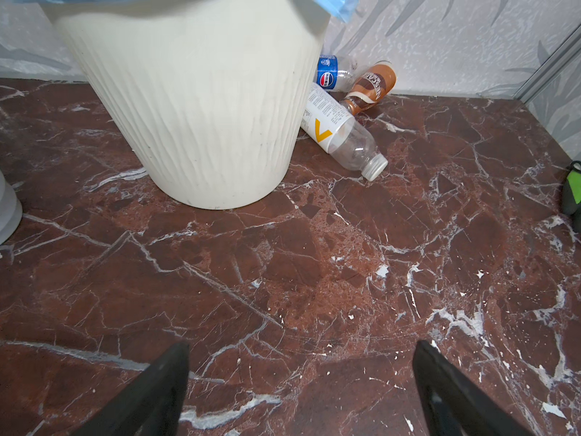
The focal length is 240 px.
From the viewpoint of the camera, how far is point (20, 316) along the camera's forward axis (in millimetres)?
258

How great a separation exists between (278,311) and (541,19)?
78.5cm

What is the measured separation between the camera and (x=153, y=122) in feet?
0.703

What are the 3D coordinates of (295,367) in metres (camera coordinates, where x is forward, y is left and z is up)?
(0.268, -0.006, -0.152)

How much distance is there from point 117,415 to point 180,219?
28.8cm

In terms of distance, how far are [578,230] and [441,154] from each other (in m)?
0.268

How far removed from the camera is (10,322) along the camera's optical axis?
254 millimetres

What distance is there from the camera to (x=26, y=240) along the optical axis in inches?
11.51

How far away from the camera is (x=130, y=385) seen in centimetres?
7.3

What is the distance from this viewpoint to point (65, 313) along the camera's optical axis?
264 millimetres

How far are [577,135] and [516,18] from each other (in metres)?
0.310

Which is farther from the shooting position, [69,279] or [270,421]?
[69,279]

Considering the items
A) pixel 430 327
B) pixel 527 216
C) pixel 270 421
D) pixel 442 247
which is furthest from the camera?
pixel 527 216

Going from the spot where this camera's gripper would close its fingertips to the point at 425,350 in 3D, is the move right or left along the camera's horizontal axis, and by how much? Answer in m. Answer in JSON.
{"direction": "right", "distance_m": 0.045}

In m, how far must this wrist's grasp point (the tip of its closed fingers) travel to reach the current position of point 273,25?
0.183

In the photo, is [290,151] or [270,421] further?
[290,151]

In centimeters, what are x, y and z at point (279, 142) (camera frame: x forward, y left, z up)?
(28.0, 1.2, 8.0)

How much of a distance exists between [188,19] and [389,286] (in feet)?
1.081

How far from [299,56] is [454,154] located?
42.3cm

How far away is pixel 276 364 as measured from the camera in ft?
0.875

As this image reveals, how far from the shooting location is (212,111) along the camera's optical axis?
0.662 ft

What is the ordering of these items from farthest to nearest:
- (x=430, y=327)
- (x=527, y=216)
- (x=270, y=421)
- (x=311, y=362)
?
(x=527, y=216) > (x=430, y=327) > (x=311, y=362) > (x=270, y=421)

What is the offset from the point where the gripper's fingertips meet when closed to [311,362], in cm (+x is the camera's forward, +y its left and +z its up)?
(17.8, -2.0, -10.0)

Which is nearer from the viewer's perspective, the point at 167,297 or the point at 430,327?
the point at 167,297

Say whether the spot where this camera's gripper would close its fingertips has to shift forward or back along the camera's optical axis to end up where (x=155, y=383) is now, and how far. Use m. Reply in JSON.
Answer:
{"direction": "back", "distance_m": 0.018}

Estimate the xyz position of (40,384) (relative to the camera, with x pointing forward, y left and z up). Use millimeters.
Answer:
(235, 230, -143)

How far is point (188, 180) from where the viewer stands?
284 mm
